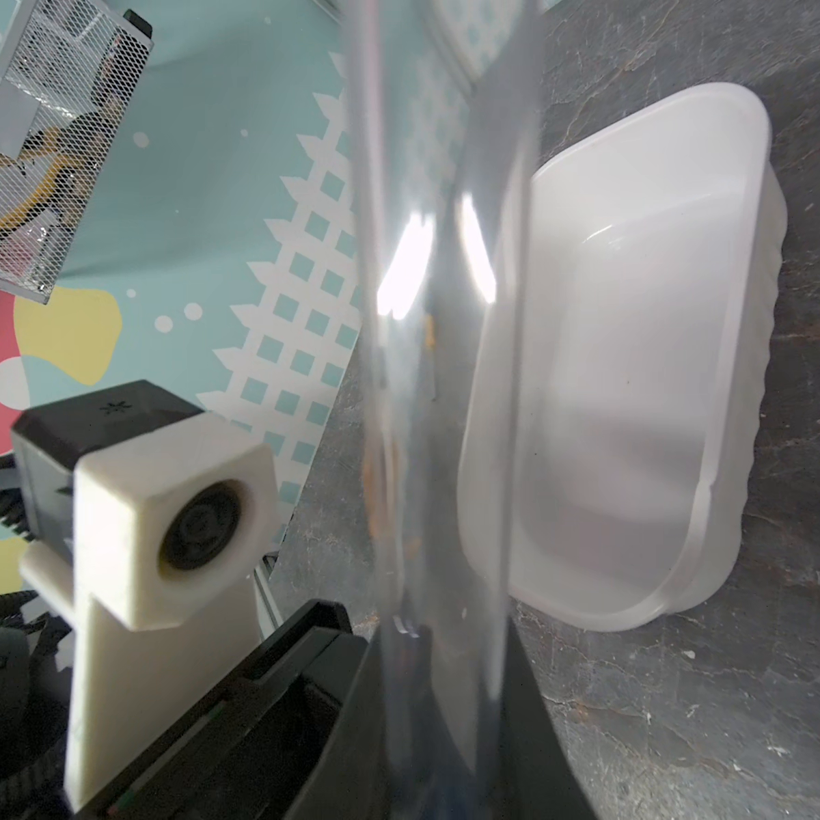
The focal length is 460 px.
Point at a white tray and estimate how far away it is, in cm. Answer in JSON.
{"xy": [657, 203], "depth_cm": 28.9}
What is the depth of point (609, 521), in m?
0.261
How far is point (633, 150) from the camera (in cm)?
26.7
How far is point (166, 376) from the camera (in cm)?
59.7
